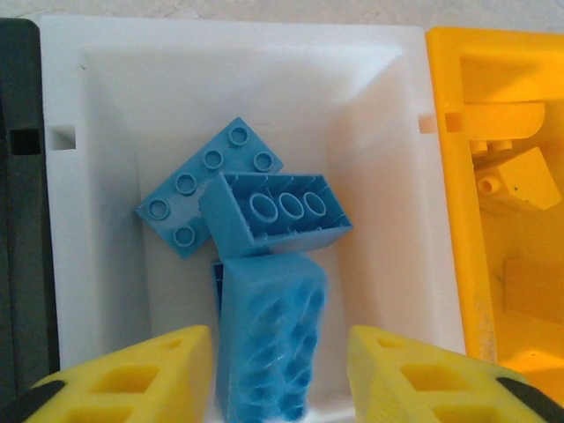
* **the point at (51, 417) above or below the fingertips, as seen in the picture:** below
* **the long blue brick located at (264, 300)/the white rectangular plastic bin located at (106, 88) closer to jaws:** long blue brick
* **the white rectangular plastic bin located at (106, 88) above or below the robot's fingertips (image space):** above
